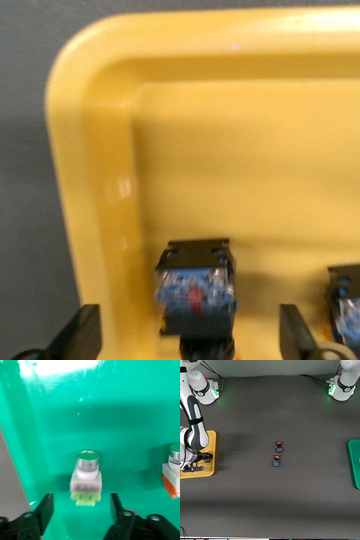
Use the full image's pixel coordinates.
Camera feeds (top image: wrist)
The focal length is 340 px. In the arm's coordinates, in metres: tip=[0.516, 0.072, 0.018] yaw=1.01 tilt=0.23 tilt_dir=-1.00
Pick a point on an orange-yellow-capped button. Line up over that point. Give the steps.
Orange-yellow-capped button: at (197, 294)
Where the gripper would land: (183, 323)
Error right in the image ≈ 0.008 m
Error up in the image ≈ 0.021 m
Image right, in the arm's axes = (cos(yaw), sin(yaw)) = (cos(1.01), sin(1.01)) = (0.532, 0.847)
Image up, in the arm's axes = (-sin(yaw), cos(yaw)) = (-0.847, 0.532)
Move = error right · image right + error up · image up = 0.008 · (0.532, 0.847) + 0.021 · (-0.847, 0.532) = (-0.014, 0.018) m
New position = tip + move = (0.516, 0.072) + (-0.014, 0.018) = (0.502, 0.090) m
Distance to move = √((-0.014)² + 0.018²) = 0.023 m
Already lined up (within 0.02 m)? 0.023 ≥ 0.02, so no
